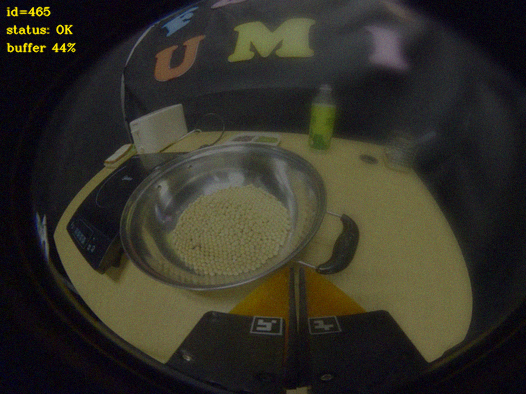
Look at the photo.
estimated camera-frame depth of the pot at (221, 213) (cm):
26.5
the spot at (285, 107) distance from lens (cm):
63.9
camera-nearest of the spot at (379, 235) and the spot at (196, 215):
spot at (379, 235)
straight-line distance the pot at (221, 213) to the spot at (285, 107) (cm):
60.0
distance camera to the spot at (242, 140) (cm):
53.3
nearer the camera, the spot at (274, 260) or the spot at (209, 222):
spot at (274, 260)
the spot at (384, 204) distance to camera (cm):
27.1
